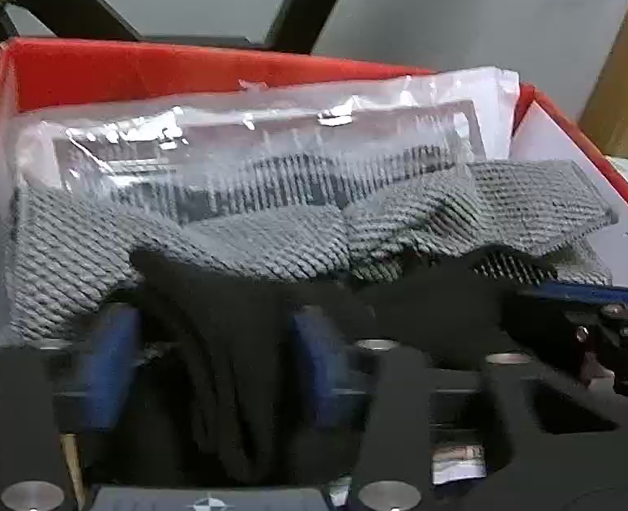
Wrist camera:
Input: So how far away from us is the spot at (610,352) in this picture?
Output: 173 millimeters
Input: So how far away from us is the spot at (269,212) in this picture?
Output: 258 millimeters
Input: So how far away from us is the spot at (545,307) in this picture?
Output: 200 millimeters
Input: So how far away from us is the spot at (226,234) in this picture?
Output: 236 millimeters
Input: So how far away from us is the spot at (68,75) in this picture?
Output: 249 millimeters
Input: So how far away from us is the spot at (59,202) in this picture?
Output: 194 millimeters
